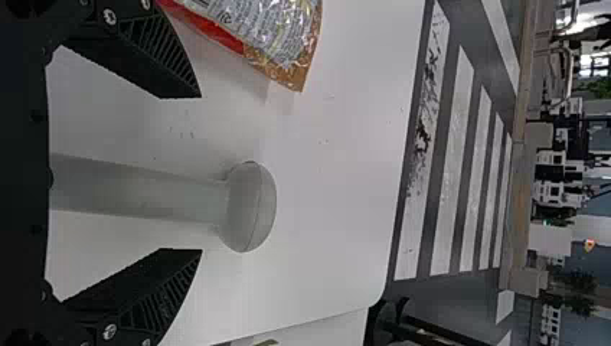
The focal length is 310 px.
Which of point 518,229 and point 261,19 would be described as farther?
point 518,229

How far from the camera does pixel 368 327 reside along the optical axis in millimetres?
2023

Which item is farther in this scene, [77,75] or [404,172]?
[404,172]

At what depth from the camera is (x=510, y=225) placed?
563.1cm

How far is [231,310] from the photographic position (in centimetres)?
28.8

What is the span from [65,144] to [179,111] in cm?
7.7

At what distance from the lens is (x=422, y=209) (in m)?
2.580

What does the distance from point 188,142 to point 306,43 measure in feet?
0.440

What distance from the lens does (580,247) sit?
1059.5 centimetres

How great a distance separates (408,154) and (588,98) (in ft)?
43.142

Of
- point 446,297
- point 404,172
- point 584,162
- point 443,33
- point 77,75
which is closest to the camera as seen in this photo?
point 77,75

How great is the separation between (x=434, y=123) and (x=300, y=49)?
2.617m

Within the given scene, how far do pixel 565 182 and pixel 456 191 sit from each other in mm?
6477

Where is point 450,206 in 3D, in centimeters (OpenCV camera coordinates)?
(139.5, 35.2, 311.4)

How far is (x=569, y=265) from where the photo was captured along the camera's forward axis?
10.747 metres

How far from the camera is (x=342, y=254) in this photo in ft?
1.363

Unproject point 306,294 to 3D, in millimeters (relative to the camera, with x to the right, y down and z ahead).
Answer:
(-5, 144, 365)

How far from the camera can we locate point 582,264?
10.551 meters

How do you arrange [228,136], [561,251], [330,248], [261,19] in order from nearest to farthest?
1. [261,19]
2. [228,136]
3. [330,248]
4. [561,251]

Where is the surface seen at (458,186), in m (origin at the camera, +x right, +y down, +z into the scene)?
(1.555, 0.158, 3.267)

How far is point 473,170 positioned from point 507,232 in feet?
8.758

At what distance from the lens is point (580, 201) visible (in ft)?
24.705

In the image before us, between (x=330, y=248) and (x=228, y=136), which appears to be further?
(x=330, y=248)
